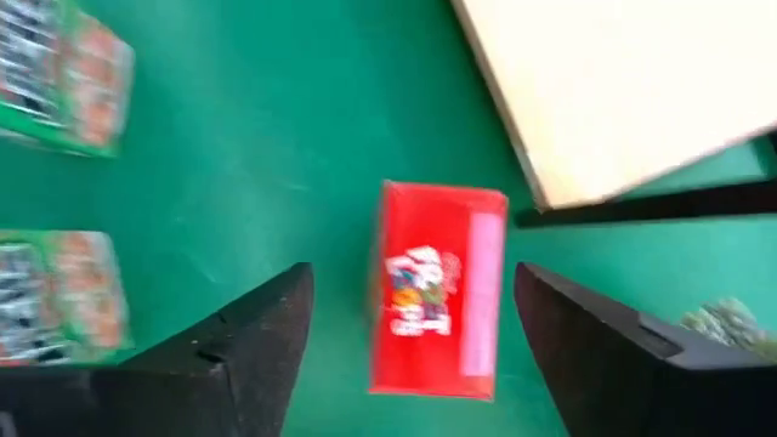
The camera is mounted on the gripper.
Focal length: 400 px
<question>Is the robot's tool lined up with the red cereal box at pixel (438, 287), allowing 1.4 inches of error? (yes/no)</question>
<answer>yes</answer>
